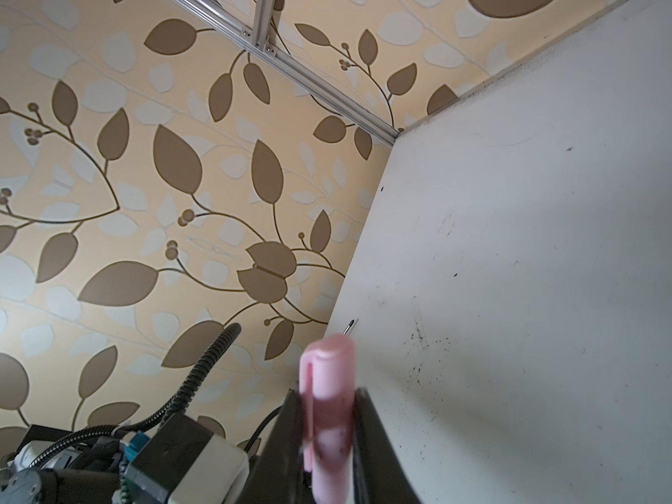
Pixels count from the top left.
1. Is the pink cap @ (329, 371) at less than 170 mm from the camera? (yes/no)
Yes
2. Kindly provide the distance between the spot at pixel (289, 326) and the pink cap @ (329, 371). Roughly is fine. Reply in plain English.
Straight line: 713 mm.
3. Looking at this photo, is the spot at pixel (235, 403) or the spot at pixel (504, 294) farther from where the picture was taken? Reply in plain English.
It's the spot at pixel (235, 403).
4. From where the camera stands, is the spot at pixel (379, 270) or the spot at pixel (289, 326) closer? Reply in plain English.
Closer: the spot at pixel (379, 270)
